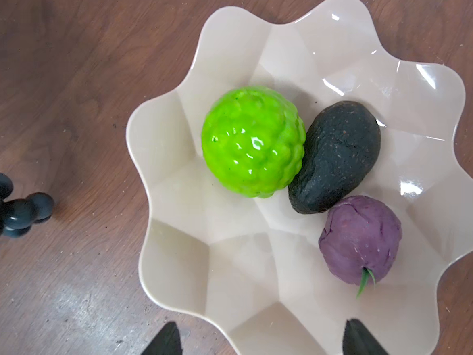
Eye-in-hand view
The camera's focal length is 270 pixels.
A sideways reach starts at the lime-green ball and ends at the black avocado. Which image direction is that, right or left? -> Right.
After a quarter turn clockwise of the image, which of the purple fruit at (361, 241) or the lime-green ball lies closer to the right edge? -> The lime-green ball.
A person stands in front of the camera, facing it. Which of their hands, right or left, is nearer to the black avocado? -> Left.
If you pan a magnifier upward starting at the photo's bottom edge, which of the purple fruit at (361, 241) or the black avocado does it pass over first? -> The purple fruit.
If the image is turned a quarter turn counterclockwise, does the purple fruit at (361, 241) end up lower or higher than the lime-green ball? -> Higher.
